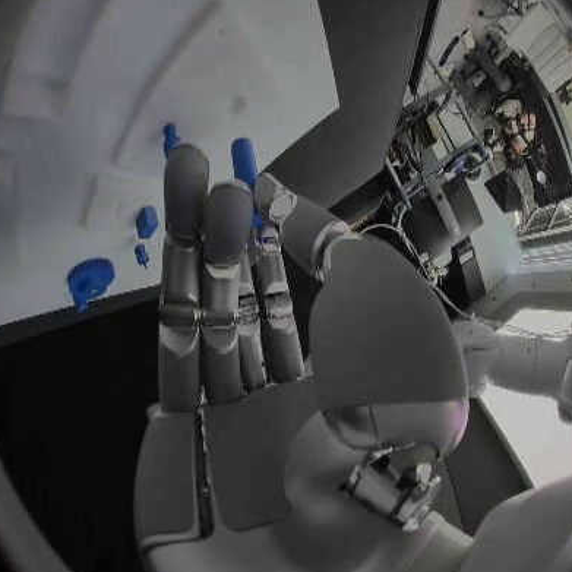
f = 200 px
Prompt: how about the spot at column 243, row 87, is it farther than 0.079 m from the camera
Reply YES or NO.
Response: YES.

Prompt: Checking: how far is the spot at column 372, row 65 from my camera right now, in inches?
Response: Somewhere near 5.5 in.

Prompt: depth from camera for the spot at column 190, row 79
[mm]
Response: Around 85 mm.

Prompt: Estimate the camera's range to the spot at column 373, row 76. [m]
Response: It's 0.156 m away.

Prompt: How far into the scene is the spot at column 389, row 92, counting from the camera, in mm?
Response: Depth: 191 mm.

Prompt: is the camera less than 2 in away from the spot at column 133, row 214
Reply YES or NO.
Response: NO.

